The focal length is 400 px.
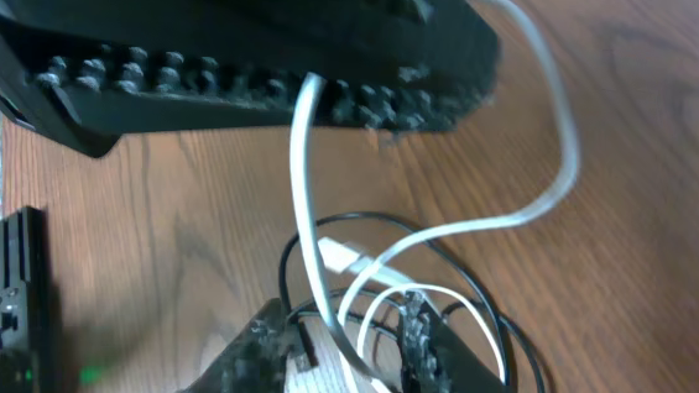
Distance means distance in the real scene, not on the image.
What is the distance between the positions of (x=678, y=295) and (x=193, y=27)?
0.362 metres

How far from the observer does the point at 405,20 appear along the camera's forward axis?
0.066m

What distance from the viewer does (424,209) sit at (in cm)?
36.3

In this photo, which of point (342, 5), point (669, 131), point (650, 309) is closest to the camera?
point (342, 5)

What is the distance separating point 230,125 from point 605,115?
1.240 feet

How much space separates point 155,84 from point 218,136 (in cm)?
40.8

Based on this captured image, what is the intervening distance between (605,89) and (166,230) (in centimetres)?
45.2

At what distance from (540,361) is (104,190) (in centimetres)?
48.2

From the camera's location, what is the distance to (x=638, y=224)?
0.317m

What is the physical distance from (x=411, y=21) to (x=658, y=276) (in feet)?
1.072

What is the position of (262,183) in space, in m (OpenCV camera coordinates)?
(-0.091, -0.014, 0.417)

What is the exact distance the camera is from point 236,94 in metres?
0.072

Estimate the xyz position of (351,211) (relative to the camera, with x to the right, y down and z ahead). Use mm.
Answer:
(2, 14, 380)

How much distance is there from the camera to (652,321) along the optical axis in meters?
0.290

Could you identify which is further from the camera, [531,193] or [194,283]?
[194,283]

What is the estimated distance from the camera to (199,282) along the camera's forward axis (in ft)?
1.277

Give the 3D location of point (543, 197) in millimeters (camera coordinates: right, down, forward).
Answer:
(163, 0, 343)

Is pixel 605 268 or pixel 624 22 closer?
pixel 605 268

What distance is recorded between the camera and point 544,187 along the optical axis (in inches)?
13.62

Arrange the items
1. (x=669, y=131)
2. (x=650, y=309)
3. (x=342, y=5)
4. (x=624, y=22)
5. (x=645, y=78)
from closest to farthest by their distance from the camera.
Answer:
(x=342, y=5), (x=650, y=309), (x=669, y=131), (x=645, y=78), (x=624, y=22)

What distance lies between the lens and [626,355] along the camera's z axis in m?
0.286

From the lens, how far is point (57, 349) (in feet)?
1.306

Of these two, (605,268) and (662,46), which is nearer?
(605,268)
